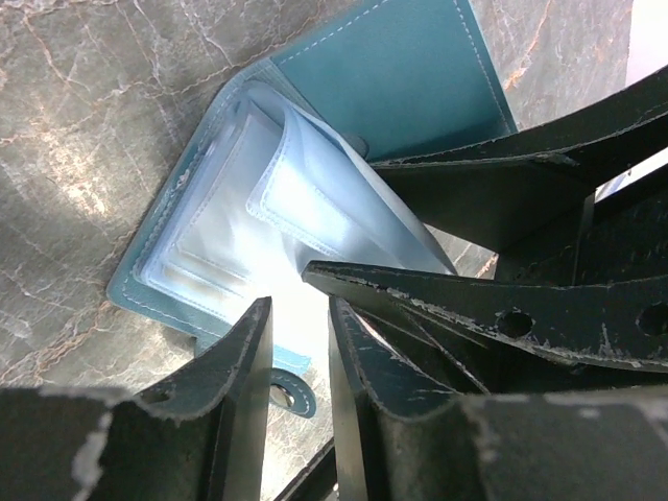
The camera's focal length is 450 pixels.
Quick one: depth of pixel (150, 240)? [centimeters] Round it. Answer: 14
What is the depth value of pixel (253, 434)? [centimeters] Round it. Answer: 9
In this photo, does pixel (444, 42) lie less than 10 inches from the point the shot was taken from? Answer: Yes.
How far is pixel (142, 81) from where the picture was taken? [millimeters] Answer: 134
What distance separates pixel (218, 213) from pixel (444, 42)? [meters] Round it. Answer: 0.09
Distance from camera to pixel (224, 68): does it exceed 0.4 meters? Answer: No.
